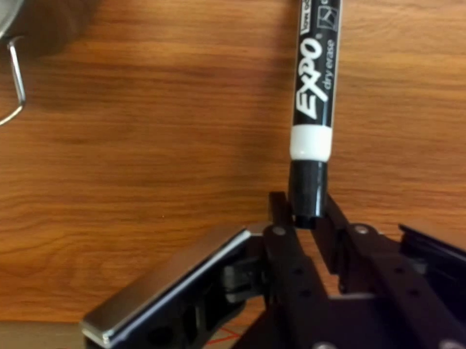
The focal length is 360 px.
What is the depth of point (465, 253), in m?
0.110
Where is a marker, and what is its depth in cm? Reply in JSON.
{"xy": [306, 194], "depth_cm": 15.4}
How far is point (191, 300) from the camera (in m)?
0.102
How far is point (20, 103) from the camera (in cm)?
17.6
